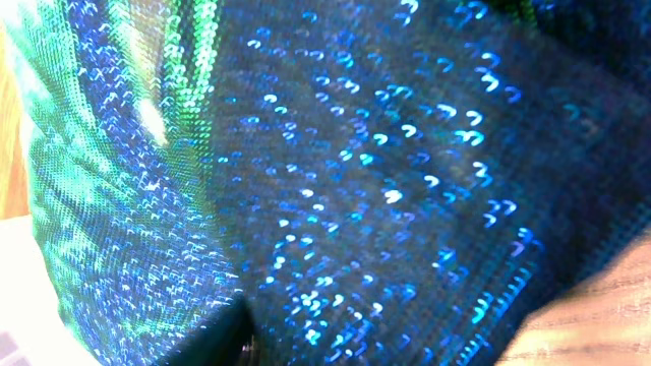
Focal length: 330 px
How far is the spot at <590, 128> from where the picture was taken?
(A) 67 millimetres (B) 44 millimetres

(A) 67 millimetres

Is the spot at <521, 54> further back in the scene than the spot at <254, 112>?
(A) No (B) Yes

(A) No

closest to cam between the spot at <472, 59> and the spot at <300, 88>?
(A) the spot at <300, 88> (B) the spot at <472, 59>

(B) the spot at <472, 59>

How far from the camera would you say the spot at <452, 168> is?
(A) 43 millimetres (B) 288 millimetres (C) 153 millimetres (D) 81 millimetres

(D) 81 millimetres

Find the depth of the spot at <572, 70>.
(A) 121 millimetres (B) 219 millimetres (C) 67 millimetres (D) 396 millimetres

(C) 67 millimetres

